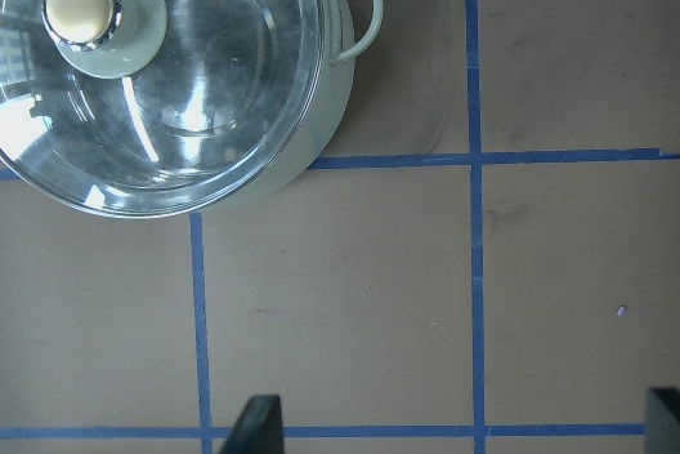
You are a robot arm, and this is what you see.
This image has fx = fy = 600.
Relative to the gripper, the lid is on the left.
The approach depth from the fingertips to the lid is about 19.6 centimetres.
